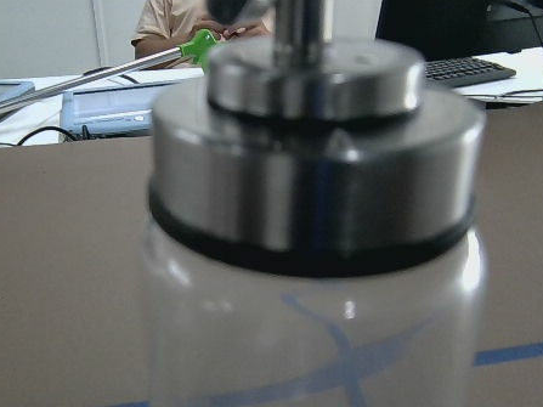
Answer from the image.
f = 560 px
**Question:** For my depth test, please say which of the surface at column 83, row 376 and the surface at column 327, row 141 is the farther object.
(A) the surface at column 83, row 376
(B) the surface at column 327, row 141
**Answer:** (A) the surface at column 83, row 376

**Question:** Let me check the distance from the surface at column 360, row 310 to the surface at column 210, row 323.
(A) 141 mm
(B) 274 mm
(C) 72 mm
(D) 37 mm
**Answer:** (C) 72 mm

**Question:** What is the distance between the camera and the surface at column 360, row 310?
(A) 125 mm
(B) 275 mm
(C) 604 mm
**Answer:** (B) 275 mm

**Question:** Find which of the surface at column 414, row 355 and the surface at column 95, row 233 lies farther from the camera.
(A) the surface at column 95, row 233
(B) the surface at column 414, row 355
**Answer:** (A) the surface at column 95, row 233

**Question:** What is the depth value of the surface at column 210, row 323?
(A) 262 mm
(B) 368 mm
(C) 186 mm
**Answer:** (A) 262 mm

